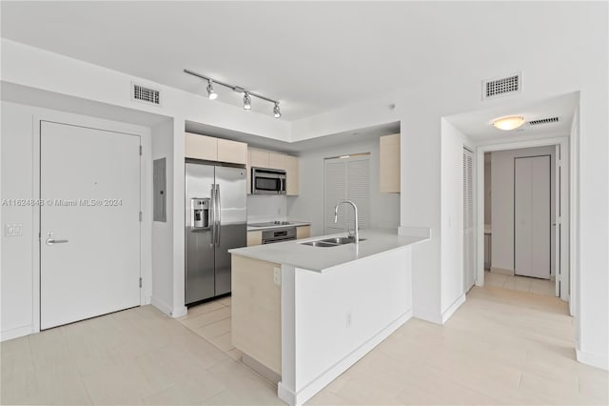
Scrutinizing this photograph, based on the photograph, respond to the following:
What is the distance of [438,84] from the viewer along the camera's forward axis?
3227mm

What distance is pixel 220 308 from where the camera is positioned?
12.4 ft

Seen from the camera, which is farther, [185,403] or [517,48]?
[517,48]

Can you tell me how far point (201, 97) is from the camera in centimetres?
365

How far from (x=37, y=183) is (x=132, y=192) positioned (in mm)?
902

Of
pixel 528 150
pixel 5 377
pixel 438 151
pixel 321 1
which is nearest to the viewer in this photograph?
pixel 321 1

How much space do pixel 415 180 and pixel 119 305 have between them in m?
3.80

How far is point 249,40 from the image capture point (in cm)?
240

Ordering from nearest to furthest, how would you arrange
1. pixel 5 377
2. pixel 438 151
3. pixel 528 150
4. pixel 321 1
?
pixel 321 1 → pixel 5 377 → pixel 438 151 → pixel 528 150

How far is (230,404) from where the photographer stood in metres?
2.02

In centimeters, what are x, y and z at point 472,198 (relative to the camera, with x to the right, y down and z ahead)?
(250, -6, 451)

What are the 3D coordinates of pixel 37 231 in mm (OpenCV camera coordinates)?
(-2750, 289, 3123)

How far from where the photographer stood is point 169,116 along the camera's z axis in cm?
339

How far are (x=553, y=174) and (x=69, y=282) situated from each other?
688 cm

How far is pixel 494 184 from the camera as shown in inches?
213

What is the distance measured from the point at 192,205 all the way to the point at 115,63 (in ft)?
5.35

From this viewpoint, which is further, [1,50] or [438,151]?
[438,151]

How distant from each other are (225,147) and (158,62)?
1.44 m

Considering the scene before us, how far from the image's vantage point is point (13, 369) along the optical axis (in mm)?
2420

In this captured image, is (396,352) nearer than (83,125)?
Yes

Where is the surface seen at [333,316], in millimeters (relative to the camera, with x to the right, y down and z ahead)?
(224, 878, 2342)

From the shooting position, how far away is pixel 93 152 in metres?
3.45

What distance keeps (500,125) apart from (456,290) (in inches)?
77.3
